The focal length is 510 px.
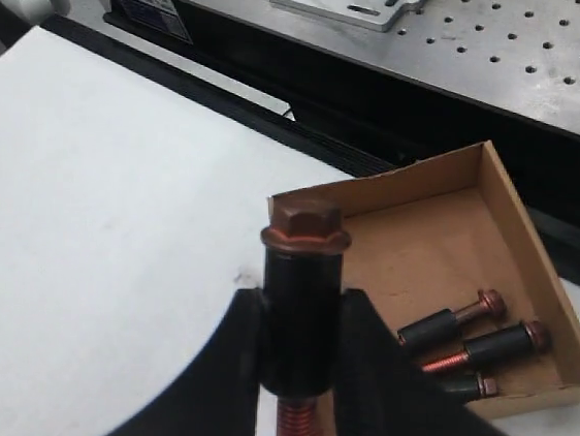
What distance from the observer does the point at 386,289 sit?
34.9 centimetres

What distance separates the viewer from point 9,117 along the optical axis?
586 mm

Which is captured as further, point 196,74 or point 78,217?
point 196,74

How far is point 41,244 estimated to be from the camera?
18.18 inches

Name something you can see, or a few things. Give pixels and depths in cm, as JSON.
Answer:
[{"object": "box", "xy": [526, 236], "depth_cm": 29.8}]

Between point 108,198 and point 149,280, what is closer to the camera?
point 149,280

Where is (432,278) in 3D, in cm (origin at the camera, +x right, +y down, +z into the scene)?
(9.8, 4.1, 34.5)

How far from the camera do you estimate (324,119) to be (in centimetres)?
45.3

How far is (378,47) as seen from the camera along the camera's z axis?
15.93 inches

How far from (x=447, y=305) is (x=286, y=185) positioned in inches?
6.45

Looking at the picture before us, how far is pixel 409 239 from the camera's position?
14.33 inches

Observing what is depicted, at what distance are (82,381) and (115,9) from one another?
472 mm

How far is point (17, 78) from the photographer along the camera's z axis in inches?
24.73

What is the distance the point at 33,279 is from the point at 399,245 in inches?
12.23

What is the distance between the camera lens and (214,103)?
519 millimetres

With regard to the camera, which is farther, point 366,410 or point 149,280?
point 149,280

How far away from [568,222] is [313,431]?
301mm

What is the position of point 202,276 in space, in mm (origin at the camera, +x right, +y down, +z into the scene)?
(-68, 45, 398)
